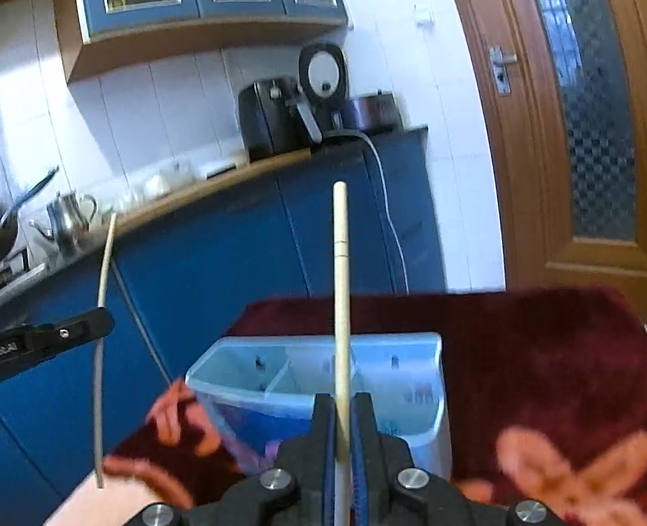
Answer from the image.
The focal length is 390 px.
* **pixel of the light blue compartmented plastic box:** (401, 374)
